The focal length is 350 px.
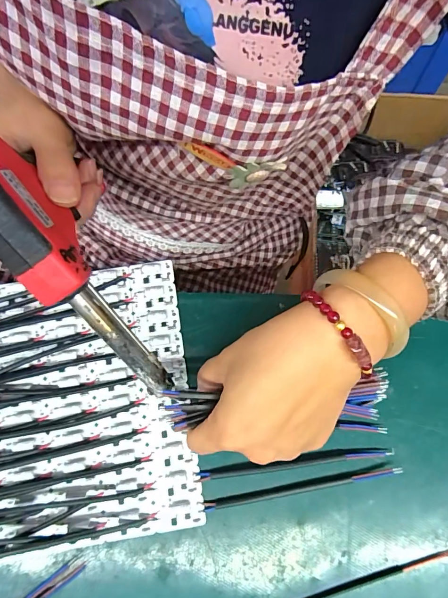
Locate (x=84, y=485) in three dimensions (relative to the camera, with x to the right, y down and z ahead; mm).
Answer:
(-99, 133, 247)

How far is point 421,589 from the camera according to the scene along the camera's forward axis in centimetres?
22.2

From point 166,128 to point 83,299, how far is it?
10.6cm

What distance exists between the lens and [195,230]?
366mm

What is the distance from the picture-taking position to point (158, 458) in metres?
0.25

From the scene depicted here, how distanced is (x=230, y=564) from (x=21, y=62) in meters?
0.32

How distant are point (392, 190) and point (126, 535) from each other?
0.932ft

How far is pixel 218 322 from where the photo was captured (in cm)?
27.9

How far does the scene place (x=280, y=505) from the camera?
240 mm

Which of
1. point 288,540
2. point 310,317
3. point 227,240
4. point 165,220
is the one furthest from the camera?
point 227,240

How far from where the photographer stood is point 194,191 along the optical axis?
11.61 inches

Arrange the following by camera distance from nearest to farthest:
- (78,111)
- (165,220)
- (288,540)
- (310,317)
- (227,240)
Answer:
(310,317), (78,111), (288,540), (165,220), (227,240)

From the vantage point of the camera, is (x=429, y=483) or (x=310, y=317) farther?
(x=429, y=483)

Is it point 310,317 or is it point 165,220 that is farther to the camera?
point 165,220

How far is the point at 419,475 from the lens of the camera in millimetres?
242

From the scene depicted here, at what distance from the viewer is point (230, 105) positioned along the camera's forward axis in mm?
188

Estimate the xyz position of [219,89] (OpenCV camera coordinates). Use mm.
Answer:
(-2, -102, 182)

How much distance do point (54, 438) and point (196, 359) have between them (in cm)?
11.6

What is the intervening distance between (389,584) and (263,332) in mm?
201

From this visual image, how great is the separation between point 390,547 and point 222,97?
30.0cm

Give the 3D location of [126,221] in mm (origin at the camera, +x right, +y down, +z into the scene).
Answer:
(-95, -74, 360)

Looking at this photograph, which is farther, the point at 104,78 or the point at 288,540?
the point at 288,540

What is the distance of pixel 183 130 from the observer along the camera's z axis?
0.668 ft
